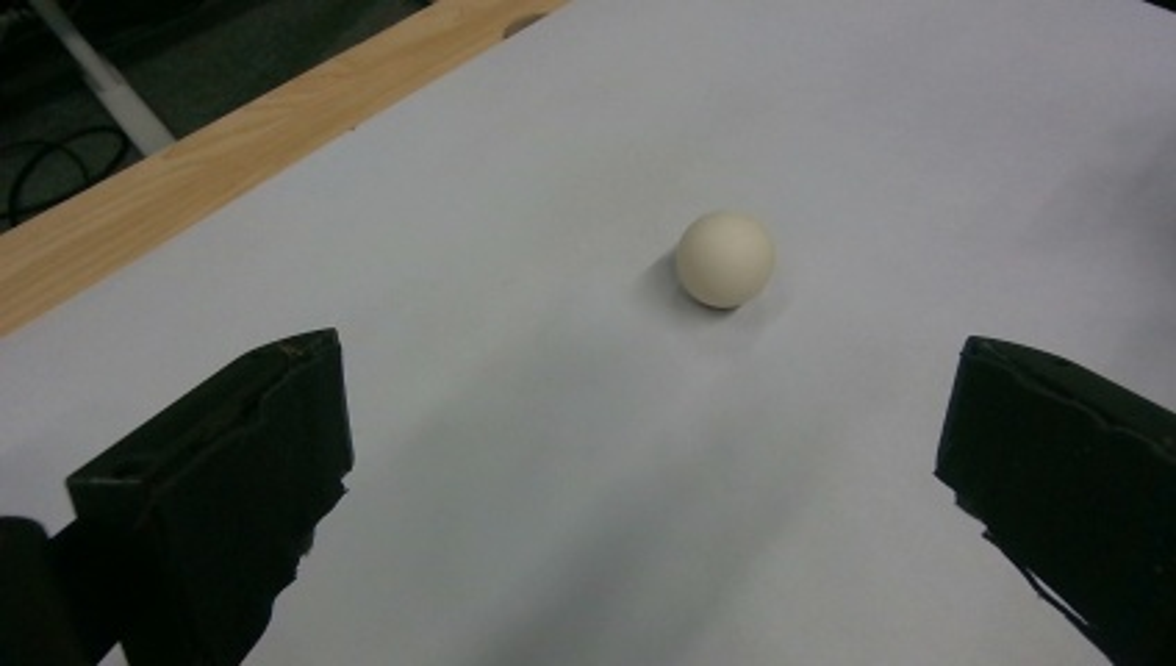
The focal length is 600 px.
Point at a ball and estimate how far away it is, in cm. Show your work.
Position in the image: (722, 259)
Endpoints: (675, 260), (775, 260)
Size in pixels = 775 - 675 = 100 px
True size ≈ 4.0 cm
Depth = focal length × true size / size in pixels = 600 × 4.0 / 100 = 24.0 cm
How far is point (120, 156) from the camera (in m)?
1.27
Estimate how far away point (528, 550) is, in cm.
21.1
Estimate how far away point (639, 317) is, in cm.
26.1
